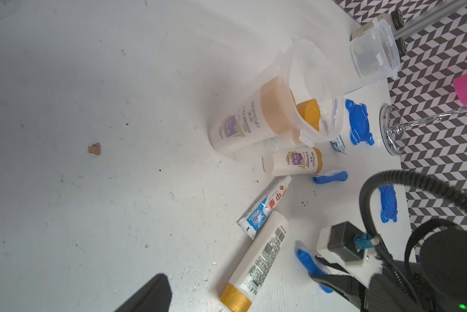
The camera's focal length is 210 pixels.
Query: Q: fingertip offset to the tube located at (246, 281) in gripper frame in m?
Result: left: 0.016, then down: 0.139, then forward: 0.095
